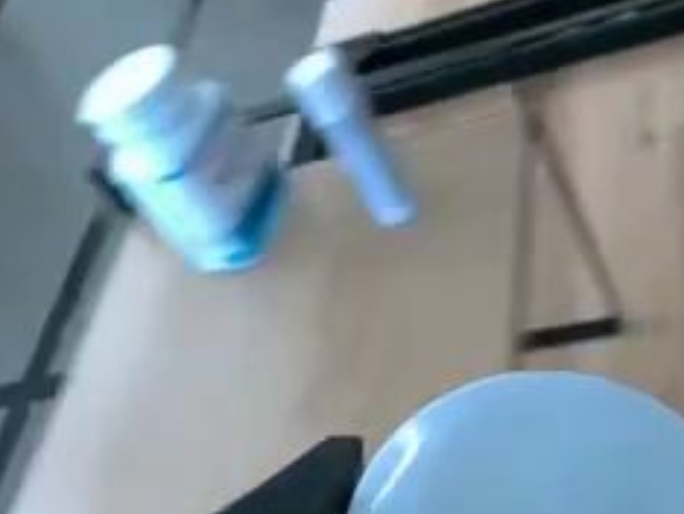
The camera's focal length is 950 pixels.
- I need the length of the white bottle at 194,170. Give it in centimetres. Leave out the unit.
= 8.7
